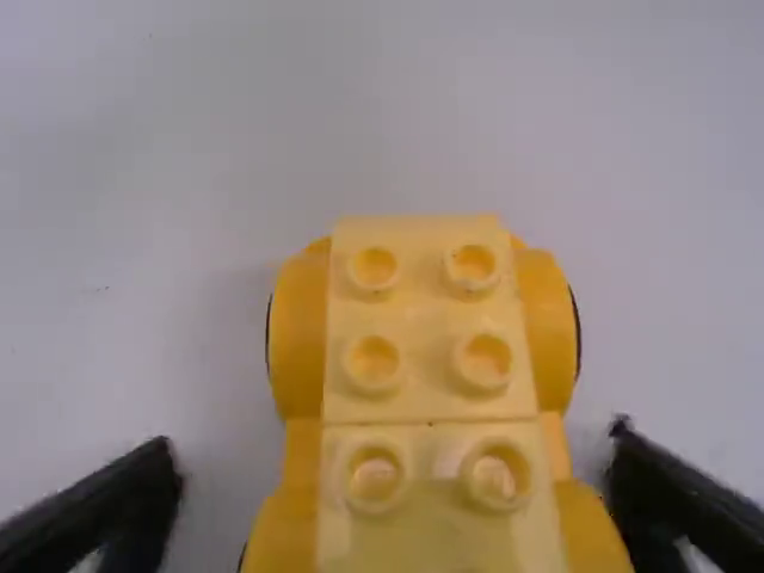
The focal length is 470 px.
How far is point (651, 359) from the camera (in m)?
0.114
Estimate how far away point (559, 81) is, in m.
0.166
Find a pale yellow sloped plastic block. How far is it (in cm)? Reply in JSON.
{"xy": [427, 346], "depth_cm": 7.1}
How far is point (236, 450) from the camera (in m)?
0.104
